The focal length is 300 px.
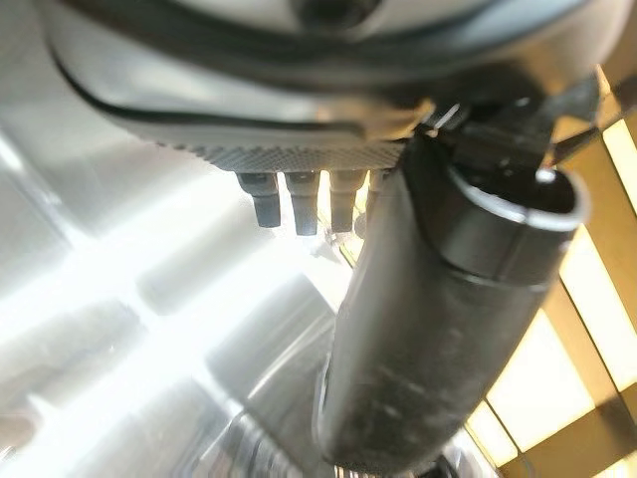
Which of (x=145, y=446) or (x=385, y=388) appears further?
(x=145, y=446)

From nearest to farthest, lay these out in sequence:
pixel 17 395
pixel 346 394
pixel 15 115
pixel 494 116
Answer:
pixel 494 116
pixel 346 394
pixel 17 395
pixel 15 115

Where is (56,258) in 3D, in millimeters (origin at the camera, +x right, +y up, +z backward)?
(-305, -6, -336)

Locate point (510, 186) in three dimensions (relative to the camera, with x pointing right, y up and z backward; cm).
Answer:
(3.1, 1.2, -5.4)

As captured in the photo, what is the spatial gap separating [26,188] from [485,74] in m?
0.48

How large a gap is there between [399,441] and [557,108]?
7.6 cm

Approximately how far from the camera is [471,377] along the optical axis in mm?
63

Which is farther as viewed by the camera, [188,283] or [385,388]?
[188,283]

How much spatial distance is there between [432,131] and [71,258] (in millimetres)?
435

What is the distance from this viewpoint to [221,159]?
8.1cm

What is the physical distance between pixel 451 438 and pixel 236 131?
0.09 meters

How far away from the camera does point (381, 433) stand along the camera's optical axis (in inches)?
2.88

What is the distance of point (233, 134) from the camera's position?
2.55 inches

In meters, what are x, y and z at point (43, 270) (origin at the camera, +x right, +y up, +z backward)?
(-0.303, -0.018, -0.318)

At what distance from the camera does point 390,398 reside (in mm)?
69

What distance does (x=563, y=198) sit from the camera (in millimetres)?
52

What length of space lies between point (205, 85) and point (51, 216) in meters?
0.43

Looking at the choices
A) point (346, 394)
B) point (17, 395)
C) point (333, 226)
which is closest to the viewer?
point (346, 394)

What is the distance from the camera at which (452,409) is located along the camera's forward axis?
0.07 m

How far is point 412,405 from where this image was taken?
0.224 feet

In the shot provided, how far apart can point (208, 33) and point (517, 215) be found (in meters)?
0.05

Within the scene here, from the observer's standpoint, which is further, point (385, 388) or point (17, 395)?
point (17, 395)

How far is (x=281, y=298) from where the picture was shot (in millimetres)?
388
